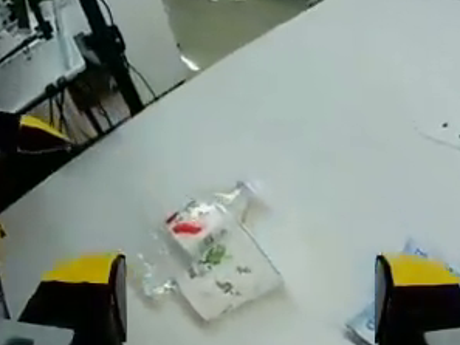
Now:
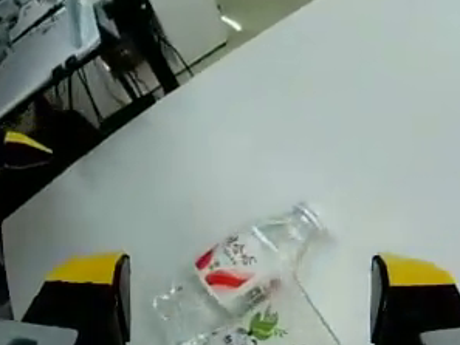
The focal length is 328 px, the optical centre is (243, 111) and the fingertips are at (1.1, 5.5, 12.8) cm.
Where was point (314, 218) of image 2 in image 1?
[254, 190]
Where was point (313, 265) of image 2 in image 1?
[256, 224]
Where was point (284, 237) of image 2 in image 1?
[232, 202]
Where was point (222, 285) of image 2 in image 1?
[185, 233]
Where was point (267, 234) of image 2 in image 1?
[220, 202]
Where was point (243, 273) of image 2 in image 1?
[201, 223]
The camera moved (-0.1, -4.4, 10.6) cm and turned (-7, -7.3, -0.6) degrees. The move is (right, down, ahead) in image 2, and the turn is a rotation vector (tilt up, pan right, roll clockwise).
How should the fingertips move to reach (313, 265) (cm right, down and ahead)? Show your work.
Same point in image 1: (256, 224)
Lens distortion: too large to triangulate
Depth ≈ 25.5 cm
Right of the camera ≈ 6.0 cm
Down from the camera ≈ 13.3 cm
From the fingertips = (right, down, depth) - fingertips = (6.0, 13.3, 25.5) - (1.1, 5.5, 12.8) = (4.9, 7.8, 12.7) cm
If I closed now, would that point be between the fingertips? no
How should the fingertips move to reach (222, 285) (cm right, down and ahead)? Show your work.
Same point in image 1: (185, 233)
Lens distortion: too large to triangulate
Depth ≈ 21.1 cm
Right of the camera ≈ -1.5 cm
Down from the camera ≈ 12.5 cm
From the fingertips = (right, down, depth) - fingertips = (-1.5, 12.5, 21.1) - (1.1, 5.5, 12.8) = (-2.6, 7.0, 8.3) cm
If I closed now, would that point be between the fingertips? no
